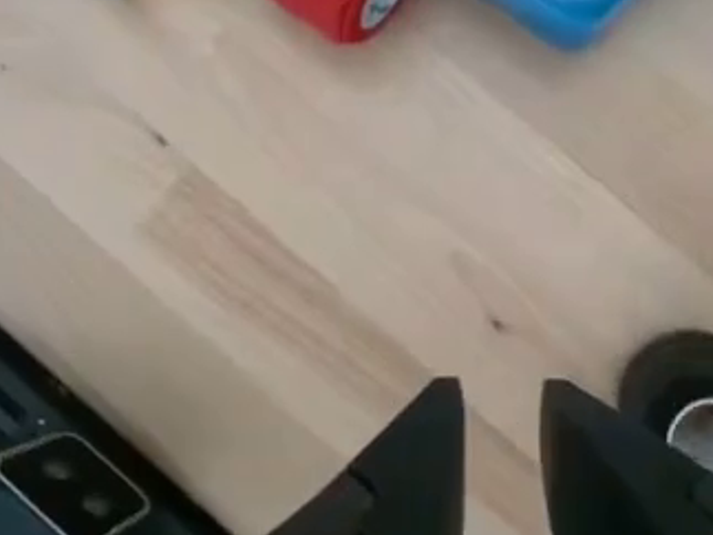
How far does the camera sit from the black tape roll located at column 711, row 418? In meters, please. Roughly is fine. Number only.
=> 0.21
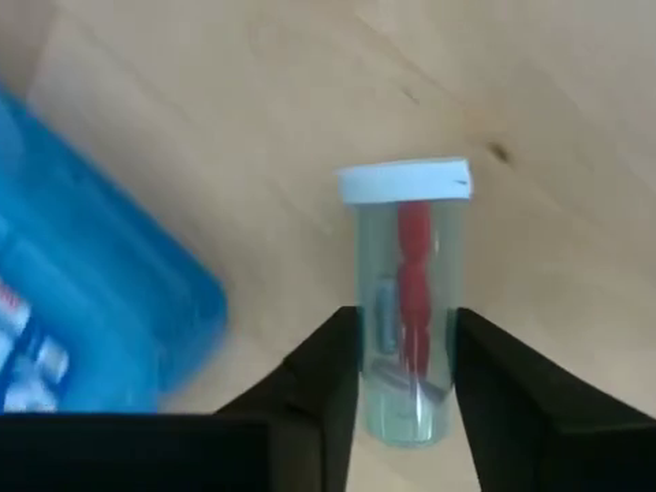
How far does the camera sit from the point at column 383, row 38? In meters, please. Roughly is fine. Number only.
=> 0.11
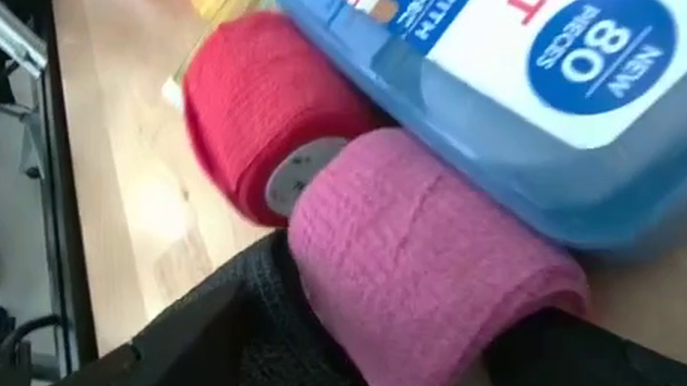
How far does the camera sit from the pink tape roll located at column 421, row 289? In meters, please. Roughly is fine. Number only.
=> 0.09
